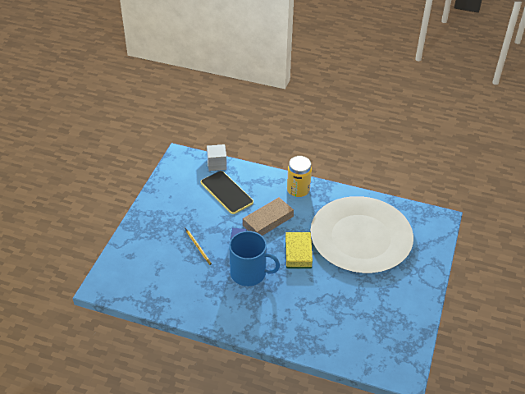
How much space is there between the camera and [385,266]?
6.237ft

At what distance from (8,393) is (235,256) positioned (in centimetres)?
104.6

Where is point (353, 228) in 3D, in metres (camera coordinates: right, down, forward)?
(0.241, 0.083, 2.005)

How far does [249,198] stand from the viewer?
2.073m

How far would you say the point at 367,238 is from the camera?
6.499ft

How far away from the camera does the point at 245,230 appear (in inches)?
76.85

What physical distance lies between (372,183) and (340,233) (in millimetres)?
1110

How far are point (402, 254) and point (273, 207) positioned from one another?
357mm

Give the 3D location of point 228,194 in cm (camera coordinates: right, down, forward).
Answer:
(-9.3, -0.6, 208.1)

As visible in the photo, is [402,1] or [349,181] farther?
[402,1]

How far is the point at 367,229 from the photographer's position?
200.3 centimetres

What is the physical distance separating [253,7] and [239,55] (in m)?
0.264

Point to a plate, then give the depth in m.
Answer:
(362, 234), 1.991 m

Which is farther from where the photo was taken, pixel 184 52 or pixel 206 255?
pixel 184 52

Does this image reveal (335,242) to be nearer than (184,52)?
Yes

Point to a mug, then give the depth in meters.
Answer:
(250, 267), 1.820 meters

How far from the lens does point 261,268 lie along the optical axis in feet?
6.056

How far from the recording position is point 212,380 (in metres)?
2.427

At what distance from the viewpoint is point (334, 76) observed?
3565 mm
